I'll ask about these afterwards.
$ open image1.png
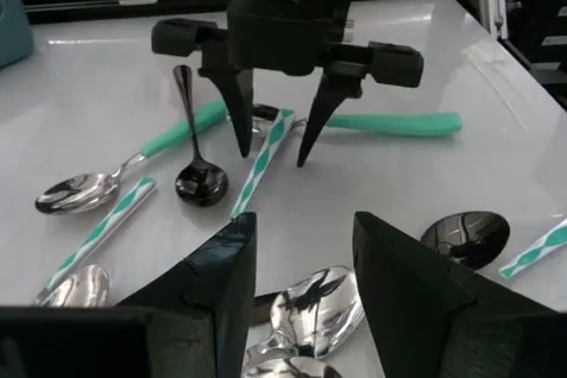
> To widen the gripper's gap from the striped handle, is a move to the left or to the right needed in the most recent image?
Right.
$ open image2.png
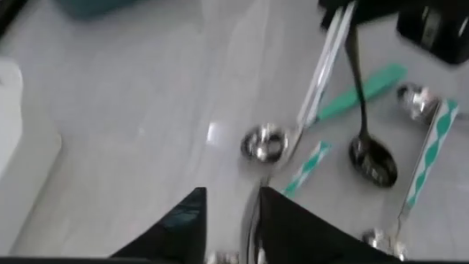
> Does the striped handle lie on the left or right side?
Right.
